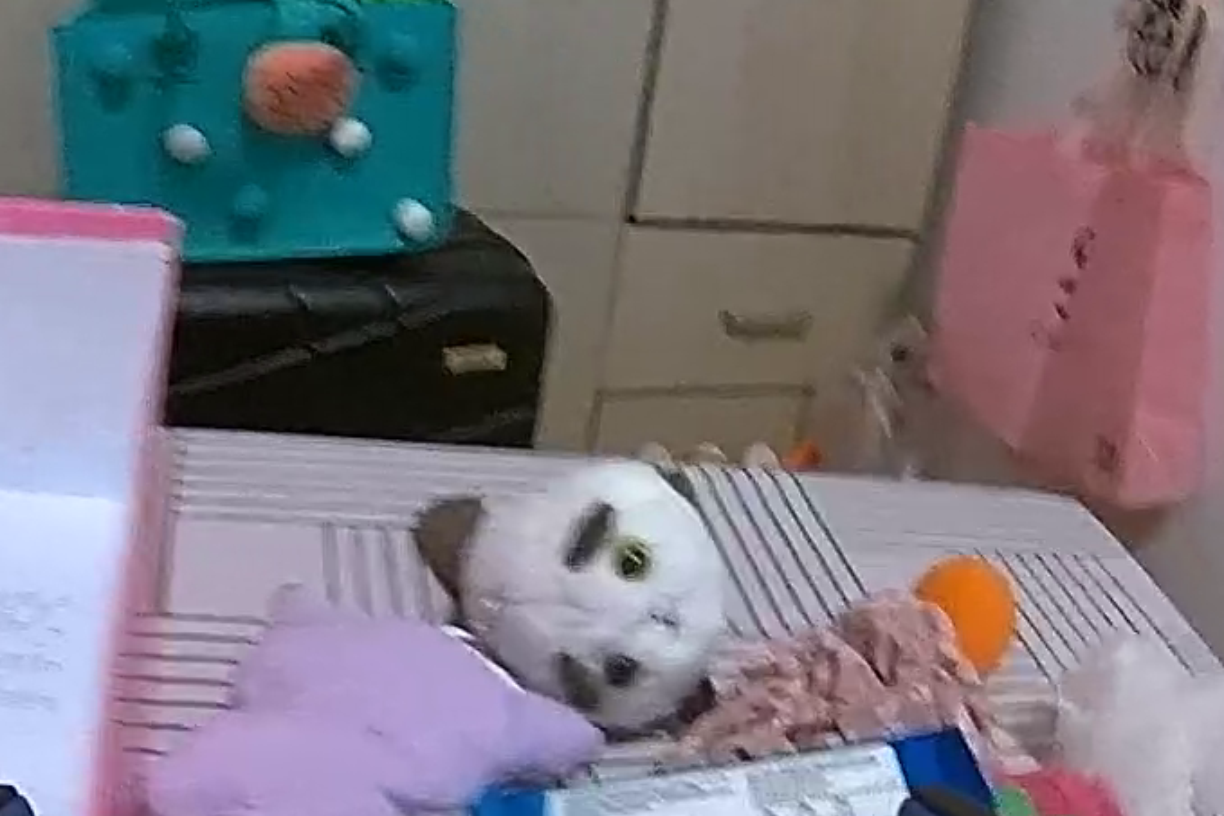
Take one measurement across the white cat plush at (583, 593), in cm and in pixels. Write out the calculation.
Actual size ≈ 7.7 cm
Edge pixels: (549, 479), (626, 738)
Size in the image = √((626 - 549)² + (738 - 479)²) = 270 px
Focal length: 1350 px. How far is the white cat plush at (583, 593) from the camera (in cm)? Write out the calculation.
Distance from the camera = focal length · actual size / size in the image = 1350 · 7.7 / 270 = 38.5 cm
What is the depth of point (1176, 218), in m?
0.890
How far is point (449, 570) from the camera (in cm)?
45.0
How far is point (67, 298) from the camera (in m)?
0.417
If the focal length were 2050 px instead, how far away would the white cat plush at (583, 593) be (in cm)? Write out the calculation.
Distance from the camera = focal length · actual size / size in the image = 2050 · 7.7 / 270 = 58.5 cm
